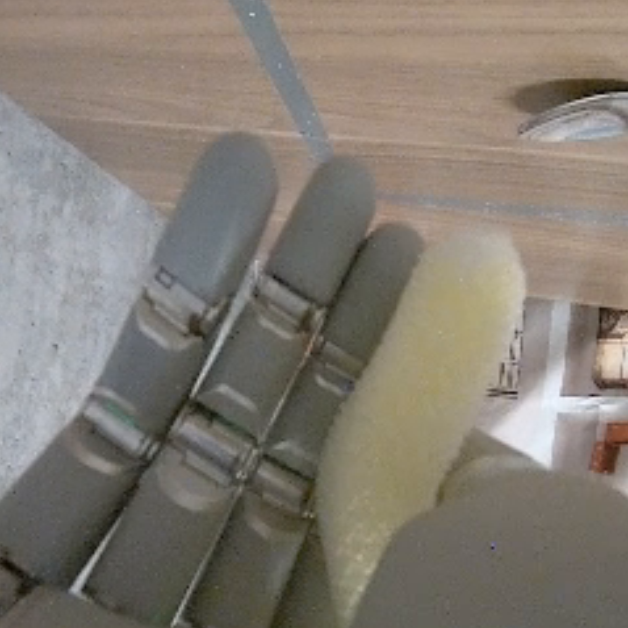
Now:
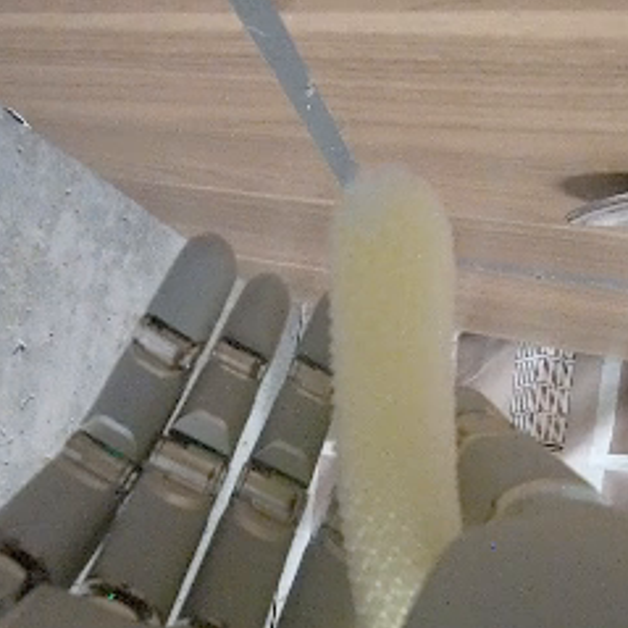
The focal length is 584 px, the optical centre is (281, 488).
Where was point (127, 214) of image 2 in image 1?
[64, 158]
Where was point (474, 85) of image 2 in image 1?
out of view
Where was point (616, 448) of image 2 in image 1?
[567, 390]
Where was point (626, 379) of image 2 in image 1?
[575, 322]
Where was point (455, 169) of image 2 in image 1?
[406, 85]
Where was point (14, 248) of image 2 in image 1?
out of view
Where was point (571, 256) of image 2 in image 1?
[522, 183]
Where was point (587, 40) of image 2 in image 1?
out of view
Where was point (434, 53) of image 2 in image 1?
out of view
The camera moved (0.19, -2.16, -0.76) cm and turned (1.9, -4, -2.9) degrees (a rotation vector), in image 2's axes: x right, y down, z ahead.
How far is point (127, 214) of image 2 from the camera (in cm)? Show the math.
Same point in image 1: (64, 158)
Lens distortion: small, but non-square pixels can throw off triangulation
Depth by eye ≈ 50.7 cm
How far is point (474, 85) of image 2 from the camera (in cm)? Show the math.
Same point in image 1: out of view, so can't triangulate
Depth by eye ≈ 23.5 cm
